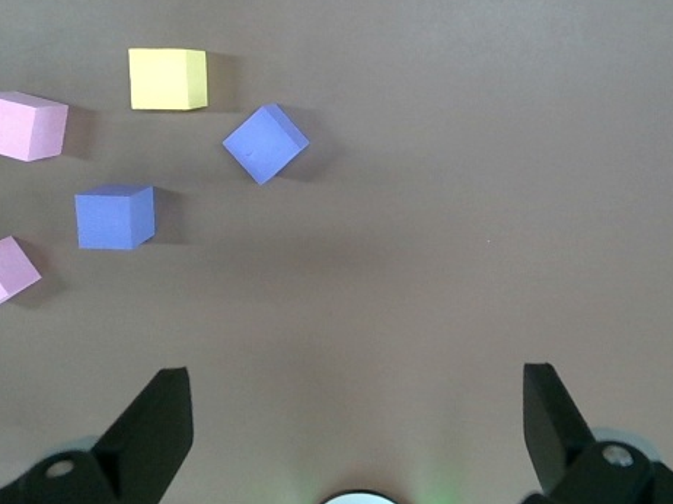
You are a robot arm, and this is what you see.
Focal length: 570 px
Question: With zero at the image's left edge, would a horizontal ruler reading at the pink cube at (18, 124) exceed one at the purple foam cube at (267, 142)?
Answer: No

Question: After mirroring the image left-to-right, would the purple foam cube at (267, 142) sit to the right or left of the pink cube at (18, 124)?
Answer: Left

